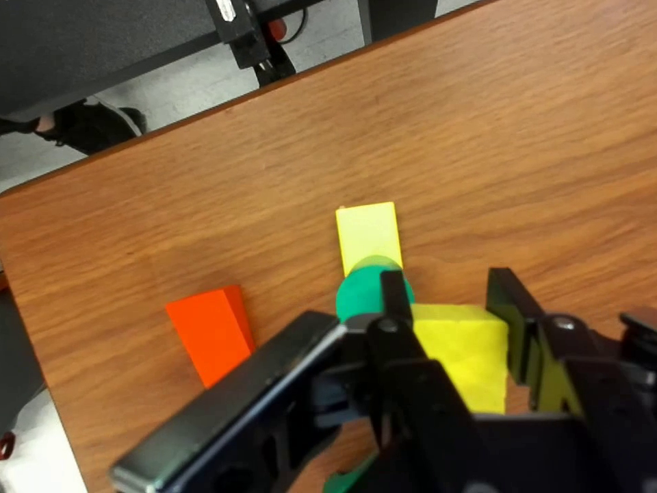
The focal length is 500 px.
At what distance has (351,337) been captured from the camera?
12.9 cm

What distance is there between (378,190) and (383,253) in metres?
0.036

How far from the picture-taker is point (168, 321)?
0.970 ft

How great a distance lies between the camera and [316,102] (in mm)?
276

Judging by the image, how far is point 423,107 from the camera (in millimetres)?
270

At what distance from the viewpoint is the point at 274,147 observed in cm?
28.1

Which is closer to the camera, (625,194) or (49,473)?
(625,194)

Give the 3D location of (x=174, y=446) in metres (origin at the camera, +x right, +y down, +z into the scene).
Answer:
(-0.026, 0.034, 0.088)

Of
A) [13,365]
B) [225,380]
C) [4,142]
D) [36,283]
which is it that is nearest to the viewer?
[225,380]

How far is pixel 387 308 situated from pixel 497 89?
179mm

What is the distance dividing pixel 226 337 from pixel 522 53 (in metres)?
0.218

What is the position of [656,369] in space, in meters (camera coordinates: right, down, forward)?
(0.075, 0.028, 0.109)

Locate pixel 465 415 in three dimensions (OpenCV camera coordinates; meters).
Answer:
(0.024, 0.029, 0.086)

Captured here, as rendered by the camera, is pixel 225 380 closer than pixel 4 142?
Yes

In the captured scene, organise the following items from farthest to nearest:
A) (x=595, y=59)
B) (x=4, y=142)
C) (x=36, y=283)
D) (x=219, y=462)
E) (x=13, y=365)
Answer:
(x=4, y=142) > (x=13, y=365) > (x=36, y=283) > (x=595, y=59) > (x=219, y=462)

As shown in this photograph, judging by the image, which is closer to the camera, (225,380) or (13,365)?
(225,380)

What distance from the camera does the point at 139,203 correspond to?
11.49 inches

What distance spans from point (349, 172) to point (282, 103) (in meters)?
0.052

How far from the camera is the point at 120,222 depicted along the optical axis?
0.294 metres

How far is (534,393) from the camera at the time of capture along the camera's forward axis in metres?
0.130

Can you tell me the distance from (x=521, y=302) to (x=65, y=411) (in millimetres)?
278

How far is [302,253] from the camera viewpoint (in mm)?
284

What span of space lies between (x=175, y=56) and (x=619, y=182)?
0.261 metres
